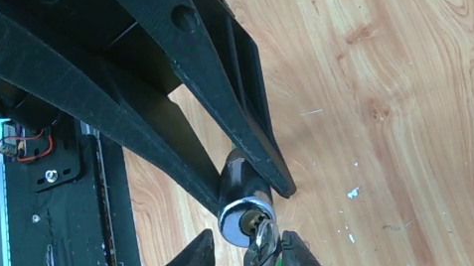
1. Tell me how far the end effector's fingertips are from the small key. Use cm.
Around 1 cm.
